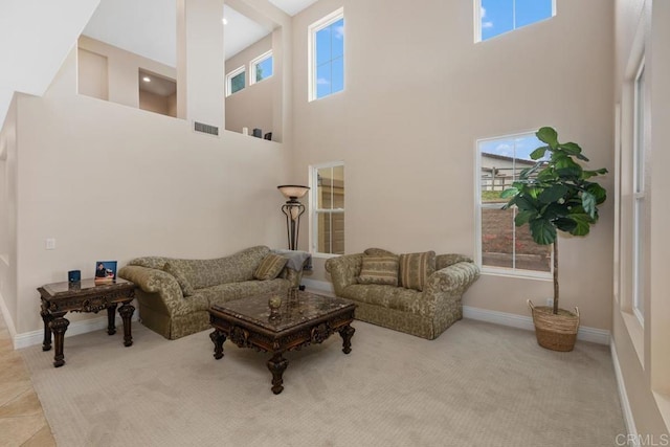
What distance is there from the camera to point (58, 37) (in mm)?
2189

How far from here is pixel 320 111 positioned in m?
5.63

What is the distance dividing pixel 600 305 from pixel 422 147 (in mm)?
2726

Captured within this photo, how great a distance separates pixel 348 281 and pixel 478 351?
179cm

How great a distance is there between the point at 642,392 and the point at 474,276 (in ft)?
7.37

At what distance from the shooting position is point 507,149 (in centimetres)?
383

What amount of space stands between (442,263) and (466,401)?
2.00 m

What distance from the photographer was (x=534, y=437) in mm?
1891

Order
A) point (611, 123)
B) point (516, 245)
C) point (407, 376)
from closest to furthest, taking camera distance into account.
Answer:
point (407, 376) → point (611, 123) → point (516, 245)

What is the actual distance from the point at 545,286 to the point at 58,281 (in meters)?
5.49

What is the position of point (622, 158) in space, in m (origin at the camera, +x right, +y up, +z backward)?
(2.27, 0.51, -2.45)

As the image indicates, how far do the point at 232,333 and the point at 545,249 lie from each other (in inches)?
138

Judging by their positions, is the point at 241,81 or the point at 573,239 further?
the point at 241,81

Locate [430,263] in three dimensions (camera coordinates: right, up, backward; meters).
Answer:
(1.23, -0.51, -3.99)

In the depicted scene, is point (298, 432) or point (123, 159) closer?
point (298, 432)

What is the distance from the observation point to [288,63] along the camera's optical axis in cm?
605

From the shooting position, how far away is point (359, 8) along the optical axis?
5.08 m

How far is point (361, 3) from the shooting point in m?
5.05

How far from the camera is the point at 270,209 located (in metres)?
5.73

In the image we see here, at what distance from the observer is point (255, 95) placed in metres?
6.79

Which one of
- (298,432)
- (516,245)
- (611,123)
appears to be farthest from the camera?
(516,245)

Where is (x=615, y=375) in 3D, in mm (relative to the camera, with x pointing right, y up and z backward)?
(2320, -1257, -2566)

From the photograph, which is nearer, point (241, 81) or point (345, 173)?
point (345, 173)
